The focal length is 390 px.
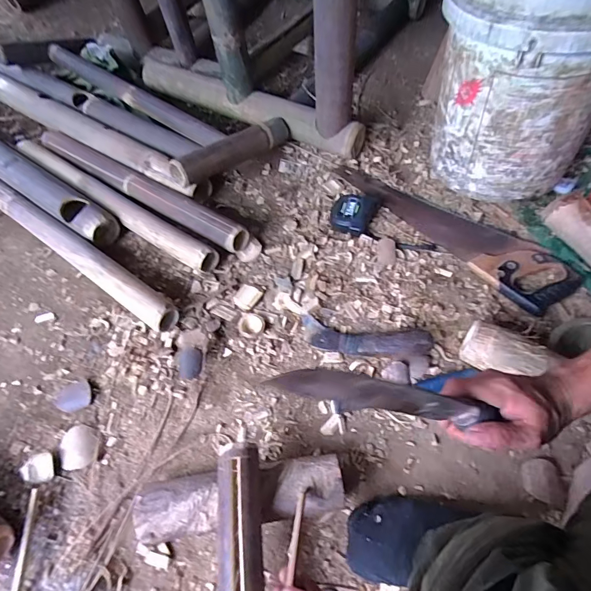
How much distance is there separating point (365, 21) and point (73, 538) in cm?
151.3

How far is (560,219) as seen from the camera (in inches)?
27.75

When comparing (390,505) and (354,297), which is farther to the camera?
(354,297)

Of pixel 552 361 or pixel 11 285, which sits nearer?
pixel 552 361

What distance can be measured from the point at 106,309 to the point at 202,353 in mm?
213

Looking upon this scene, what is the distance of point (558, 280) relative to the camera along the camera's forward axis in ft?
2.293

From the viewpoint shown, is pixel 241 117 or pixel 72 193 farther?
pixel 241 117

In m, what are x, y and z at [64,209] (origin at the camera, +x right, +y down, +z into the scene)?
(-0.469, -0.174, 0.803)

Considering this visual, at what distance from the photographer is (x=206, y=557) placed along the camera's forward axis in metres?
0.526

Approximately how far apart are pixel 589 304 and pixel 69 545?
87.7 centimetres

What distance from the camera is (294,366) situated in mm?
654

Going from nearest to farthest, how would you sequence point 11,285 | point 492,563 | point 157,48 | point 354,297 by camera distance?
point 492,563, point 354,297, point 11,285, point 157,48

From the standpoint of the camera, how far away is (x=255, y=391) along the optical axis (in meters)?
0.637

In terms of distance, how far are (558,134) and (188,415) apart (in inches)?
29.64

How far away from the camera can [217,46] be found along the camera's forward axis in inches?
32.40

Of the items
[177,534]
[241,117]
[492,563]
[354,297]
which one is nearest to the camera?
[492,563]

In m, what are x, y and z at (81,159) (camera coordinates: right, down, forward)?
(-0.497, -0.316, 0.916)

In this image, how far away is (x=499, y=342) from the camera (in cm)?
57.3

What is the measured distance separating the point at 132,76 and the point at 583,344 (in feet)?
3.890

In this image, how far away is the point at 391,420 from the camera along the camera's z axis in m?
0.597

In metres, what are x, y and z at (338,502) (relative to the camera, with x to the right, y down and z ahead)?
(0.054, 0.261, 0.496)

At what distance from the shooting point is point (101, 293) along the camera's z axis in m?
0.749

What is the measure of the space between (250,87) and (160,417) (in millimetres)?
734
